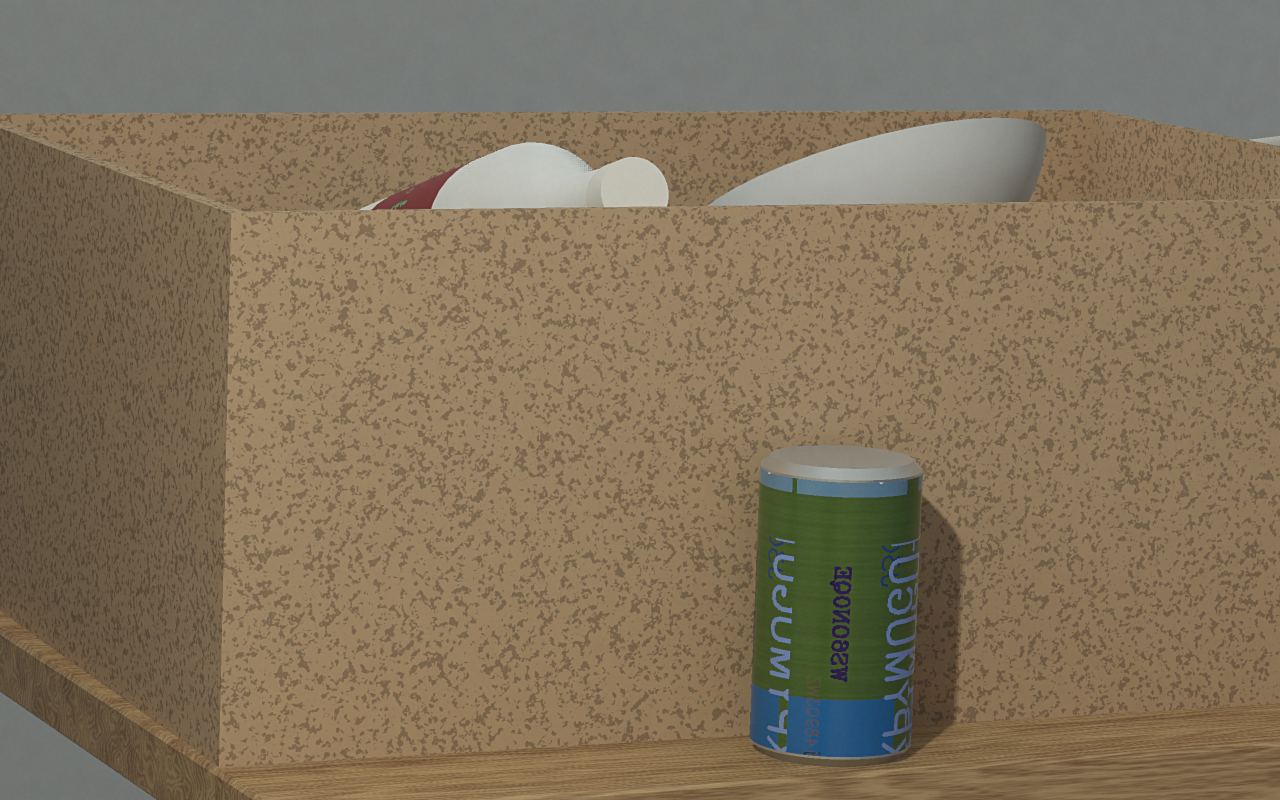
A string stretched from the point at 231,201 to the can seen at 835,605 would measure 48 centimeters.
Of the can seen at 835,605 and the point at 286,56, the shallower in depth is the can seen at 835,605.
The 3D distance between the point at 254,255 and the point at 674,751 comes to 27 centimeters.
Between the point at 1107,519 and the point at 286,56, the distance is 284 centimeters.
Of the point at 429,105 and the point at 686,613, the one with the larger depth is the point at 429,105.
